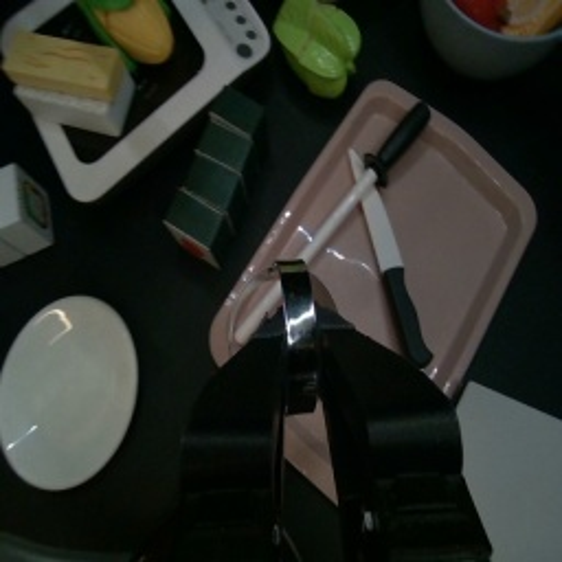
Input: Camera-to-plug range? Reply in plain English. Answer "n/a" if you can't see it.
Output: n/a
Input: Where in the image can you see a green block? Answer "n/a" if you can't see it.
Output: (216, 172)
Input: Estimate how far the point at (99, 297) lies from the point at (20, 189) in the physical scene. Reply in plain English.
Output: I get 7.6 centimetres.
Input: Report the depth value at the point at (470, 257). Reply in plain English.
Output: I'd say 24.9 centimetres.
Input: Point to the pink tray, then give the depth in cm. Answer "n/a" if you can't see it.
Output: (451, 220), 25.7 centimetres
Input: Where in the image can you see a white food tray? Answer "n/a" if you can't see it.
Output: (189, 88)
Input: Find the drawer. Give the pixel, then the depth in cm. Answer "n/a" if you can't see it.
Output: n/a
